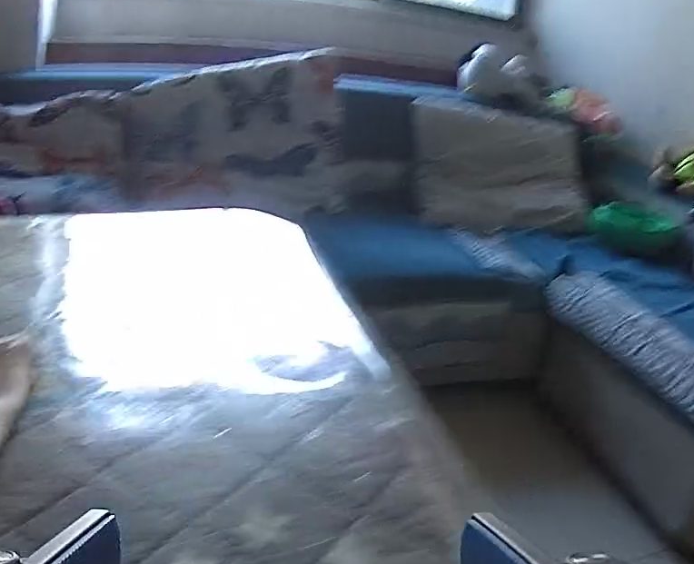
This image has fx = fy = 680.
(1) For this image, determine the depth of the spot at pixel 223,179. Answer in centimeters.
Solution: approx. 182.2 cm
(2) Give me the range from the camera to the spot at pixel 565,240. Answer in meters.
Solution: approx. 1.881 m
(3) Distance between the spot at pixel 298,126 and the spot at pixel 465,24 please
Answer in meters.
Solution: approx. 1.329 m
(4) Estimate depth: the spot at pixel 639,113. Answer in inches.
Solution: approx. 89.9 in
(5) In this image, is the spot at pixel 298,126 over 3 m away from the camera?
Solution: no
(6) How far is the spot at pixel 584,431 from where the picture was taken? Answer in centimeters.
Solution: approx. 150.4 cm
